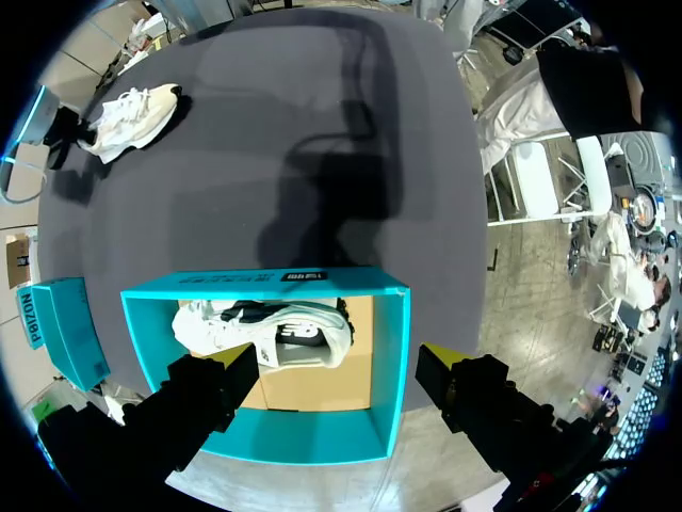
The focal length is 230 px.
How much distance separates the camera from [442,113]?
337 millimetres

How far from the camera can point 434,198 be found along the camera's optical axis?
356 mm

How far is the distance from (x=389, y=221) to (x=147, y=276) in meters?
0.474

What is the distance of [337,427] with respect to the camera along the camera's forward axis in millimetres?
338

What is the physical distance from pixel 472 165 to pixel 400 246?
0.227 m

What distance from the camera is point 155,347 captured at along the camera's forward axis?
0.248 metres

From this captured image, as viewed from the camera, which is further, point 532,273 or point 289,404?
point 532,273

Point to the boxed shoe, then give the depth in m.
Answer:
[268, 334], 0.252 m

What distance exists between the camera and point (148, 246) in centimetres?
32.2

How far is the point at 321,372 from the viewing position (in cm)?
37.2

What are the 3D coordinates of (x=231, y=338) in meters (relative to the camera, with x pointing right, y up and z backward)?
(-0.145, -0.104, -0.266)

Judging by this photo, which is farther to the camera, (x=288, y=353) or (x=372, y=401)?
(x=372, y=401)

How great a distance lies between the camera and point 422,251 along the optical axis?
0.364 m

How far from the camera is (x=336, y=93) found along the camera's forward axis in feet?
1.047

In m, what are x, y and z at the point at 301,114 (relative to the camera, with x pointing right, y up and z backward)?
(-0.065, 0.248, -0.320)

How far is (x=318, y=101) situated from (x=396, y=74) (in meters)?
0.177

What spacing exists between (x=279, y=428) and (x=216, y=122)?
0.575 m
